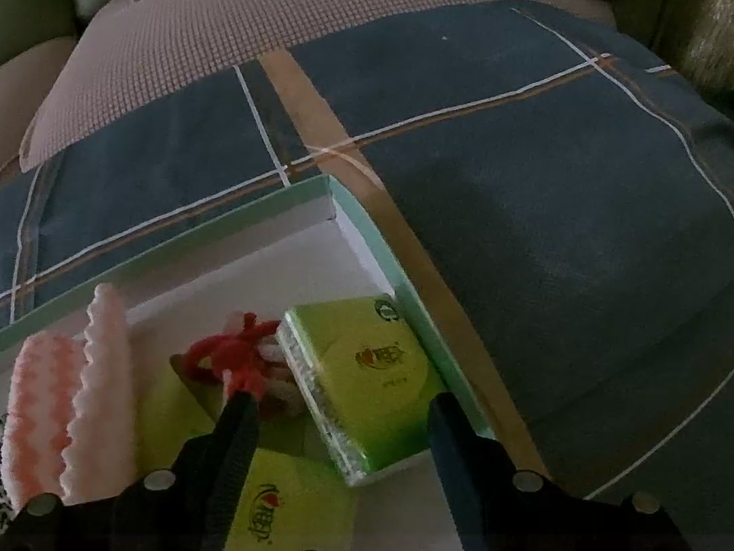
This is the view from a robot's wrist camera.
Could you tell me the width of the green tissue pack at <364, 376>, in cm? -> ~4.3 cm
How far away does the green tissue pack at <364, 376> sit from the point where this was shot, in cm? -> ~12.8 cm
